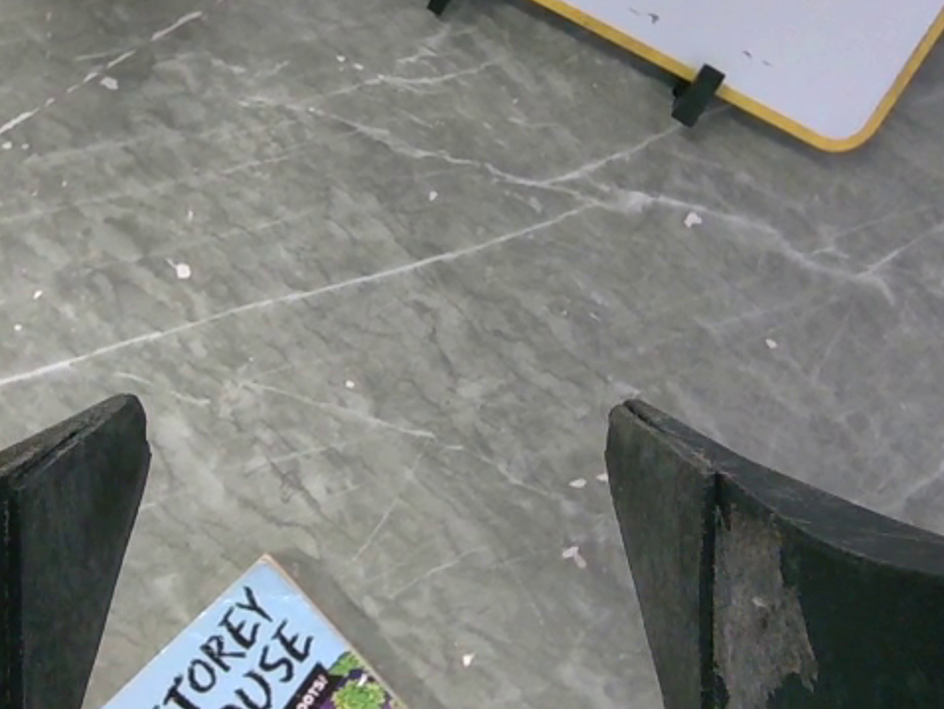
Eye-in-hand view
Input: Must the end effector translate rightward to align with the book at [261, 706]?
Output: No
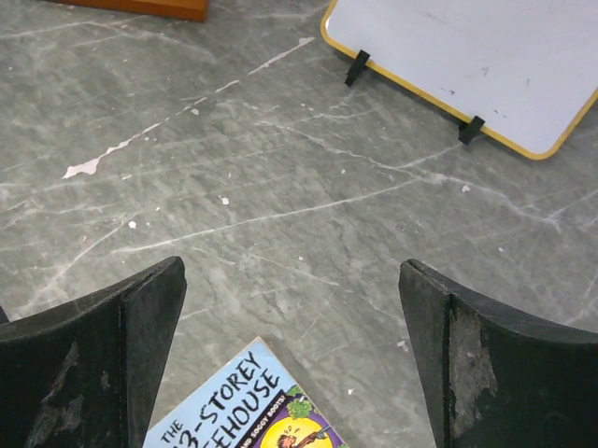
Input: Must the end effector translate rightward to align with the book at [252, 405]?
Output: No
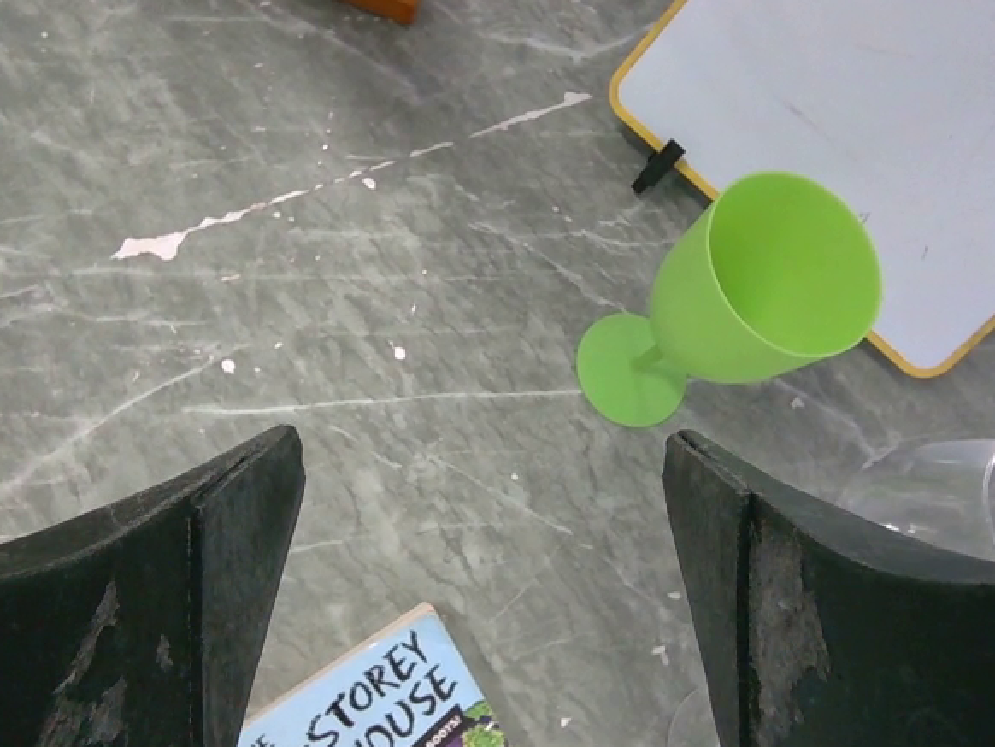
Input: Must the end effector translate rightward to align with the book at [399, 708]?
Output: No
